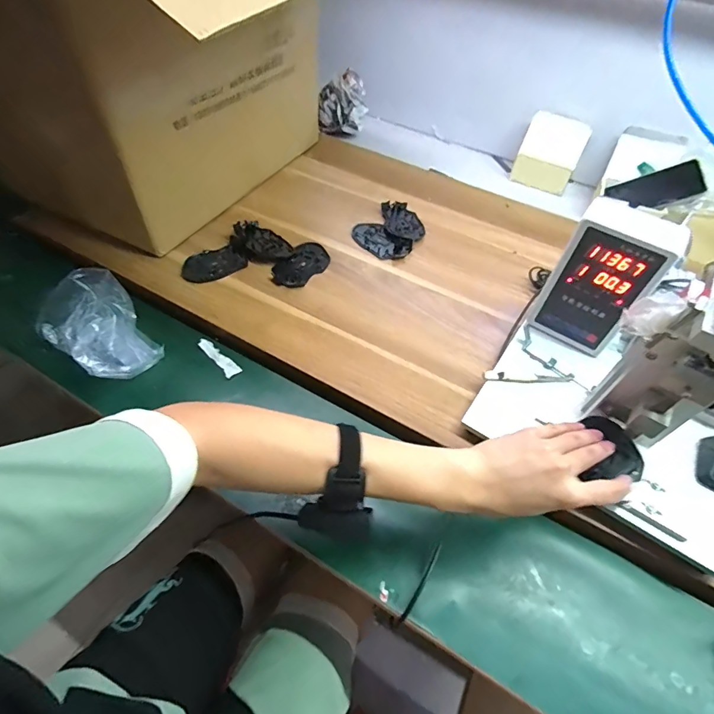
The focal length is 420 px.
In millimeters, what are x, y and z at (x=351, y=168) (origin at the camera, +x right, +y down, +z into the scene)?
(-11, -426, 942)

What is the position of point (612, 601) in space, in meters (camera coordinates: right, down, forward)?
(0.267, 0.256, 0.436)

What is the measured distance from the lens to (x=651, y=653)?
0.414 m

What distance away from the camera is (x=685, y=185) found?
82.4 centimetres

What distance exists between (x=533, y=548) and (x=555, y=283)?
32.8 centimetres

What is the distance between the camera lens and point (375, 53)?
37.52 inches

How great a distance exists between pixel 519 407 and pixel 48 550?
469 millimetres

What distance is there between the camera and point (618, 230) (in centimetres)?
47.3

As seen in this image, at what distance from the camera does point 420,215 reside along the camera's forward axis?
0.810 metres

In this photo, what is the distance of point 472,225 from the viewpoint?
0.804 meters

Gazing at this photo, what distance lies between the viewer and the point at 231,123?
2.247 feet

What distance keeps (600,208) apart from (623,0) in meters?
0.662

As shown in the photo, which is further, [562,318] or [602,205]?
[562,318]

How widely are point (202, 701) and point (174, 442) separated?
0.398 m

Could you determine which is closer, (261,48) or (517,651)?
(517,651)

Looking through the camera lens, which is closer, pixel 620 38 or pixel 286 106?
pixel 286 106

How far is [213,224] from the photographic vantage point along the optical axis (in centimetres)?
73.4

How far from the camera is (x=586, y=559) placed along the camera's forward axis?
0.463 meters

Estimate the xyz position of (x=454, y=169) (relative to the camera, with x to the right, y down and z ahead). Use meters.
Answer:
(0.245, -0.470, 1.044)

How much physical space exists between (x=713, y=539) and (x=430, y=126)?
1.057 metres

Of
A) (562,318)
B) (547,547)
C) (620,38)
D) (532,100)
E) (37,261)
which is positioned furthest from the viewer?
(532,100)

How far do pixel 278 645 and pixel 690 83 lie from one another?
3.801ft

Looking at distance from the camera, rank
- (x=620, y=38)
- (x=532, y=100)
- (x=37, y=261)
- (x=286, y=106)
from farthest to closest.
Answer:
(x=532, y=100) > (x=620, y=38) > (x=286, y=106) > (x=37, y=261)
